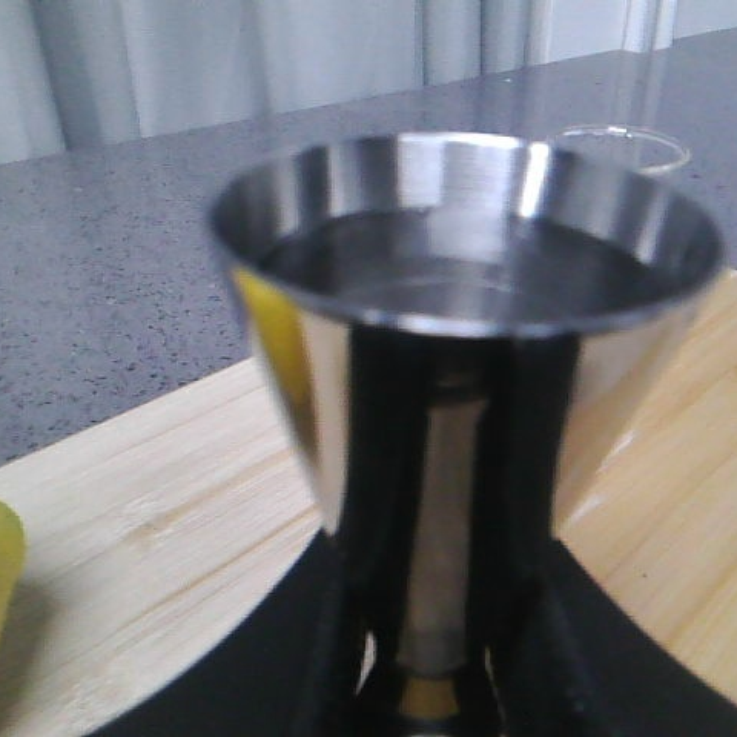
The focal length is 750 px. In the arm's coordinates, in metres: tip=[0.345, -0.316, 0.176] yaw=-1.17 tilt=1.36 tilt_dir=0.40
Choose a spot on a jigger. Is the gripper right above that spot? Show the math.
Jigger: pixel (469, 303)
Going straight down, the gripper lands at: (434, 552)
Offset right in the image ≈ 0.002 m
Offset up in the image ≈ -0.004 m
Image right, in the arm's axes = (cos(yaw), sin(yaw)) = (cos(-1.17), sin(-1.17)) = (0.390, -0.921)
Image up, in the arm's axes = (-sin(yaw), cos(yaw)) = (0.921, 0.390)
Move = offset right × image right + offset up × image up = 0.002 × (0.390, -0.921) + (-0.004) × (0.921, 0.390) = (-0.003, -0.003) m
Goal = tip + move = (0.345, -0.316) + (-0.003, -0.003) = (0.342, -0.319) m
Length of the move = √((-0.003)² + (-0.003)²) = 0.004 m
Lined up (within 0.02 m)? 0.004 < 0.02, so yes
